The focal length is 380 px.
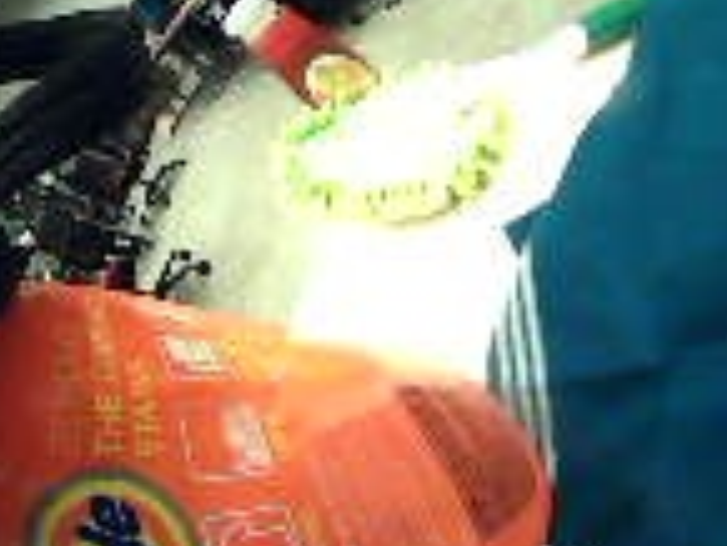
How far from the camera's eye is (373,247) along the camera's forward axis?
300mm

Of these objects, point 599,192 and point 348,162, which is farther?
point 348,162

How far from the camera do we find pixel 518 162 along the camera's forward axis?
0.238m

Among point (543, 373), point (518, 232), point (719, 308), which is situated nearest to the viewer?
point (719, 308)

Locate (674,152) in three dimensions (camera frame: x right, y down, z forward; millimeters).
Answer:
(127, -47, 120)

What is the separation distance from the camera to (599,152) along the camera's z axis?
0.453 ft

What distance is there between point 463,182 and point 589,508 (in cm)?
19.9

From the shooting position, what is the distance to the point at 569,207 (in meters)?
0.147

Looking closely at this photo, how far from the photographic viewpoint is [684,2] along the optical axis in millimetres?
113

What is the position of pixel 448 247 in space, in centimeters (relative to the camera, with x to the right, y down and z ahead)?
(5.9, -1.7, 25.6)

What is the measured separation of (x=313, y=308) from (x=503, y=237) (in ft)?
0.565

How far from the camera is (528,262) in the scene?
16.2cm

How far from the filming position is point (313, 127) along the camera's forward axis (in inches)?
11.18

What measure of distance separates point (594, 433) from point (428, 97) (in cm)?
24.7

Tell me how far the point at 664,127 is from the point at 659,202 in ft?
0.110

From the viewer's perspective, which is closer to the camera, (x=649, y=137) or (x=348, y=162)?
(x=649, y=137)

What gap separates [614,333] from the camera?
0.440ft

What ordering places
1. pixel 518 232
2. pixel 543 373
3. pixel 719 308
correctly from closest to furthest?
pixel 719 308 < pixel 543 373 < pixel 518 232

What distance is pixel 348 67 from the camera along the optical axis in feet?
0.937

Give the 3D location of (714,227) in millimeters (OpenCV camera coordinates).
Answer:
(134, -14, 109)

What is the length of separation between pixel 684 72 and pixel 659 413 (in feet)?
0.476

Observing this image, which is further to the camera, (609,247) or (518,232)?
(518,232)

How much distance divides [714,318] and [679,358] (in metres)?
0.021
